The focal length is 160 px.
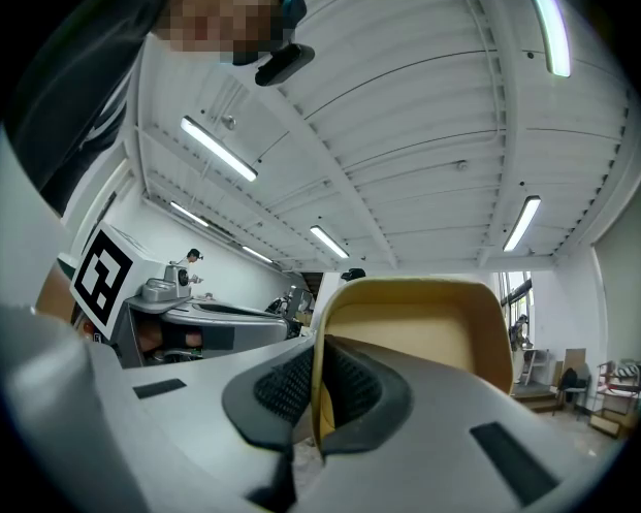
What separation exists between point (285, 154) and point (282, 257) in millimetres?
3924

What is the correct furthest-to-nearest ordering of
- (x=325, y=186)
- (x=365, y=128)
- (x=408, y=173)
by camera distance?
(x=325, y=186), (x=408, y=173), (x=365, y=128)

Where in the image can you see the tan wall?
(423, 333)

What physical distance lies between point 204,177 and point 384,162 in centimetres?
328.6

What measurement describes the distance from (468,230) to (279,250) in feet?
18.035

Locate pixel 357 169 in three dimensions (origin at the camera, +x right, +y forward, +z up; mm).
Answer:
(529, 2051, 1249)

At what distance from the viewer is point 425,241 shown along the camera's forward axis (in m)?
3.034

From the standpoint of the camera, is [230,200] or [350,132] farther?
[230,200]

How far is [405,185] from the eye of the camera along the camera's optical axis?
2034mm

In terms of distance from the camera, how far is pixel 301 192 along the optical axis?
277.9 cm

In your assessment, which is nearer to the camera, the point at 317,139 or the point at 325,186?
the point at 317,139

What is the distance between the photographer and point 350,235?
3.711m

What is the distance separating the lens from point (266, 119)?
1.606 meters

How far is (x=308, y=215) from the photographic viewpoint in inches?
133.57

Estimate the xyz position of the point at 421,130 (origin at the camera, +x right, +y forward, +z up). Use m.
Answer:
(1.124, 1.287, 1.423)

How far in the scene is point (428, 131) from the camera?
1.264 meters

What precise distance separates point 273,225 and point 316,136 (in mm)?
2557

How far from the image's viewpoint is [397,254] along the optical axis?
3888 millimetres
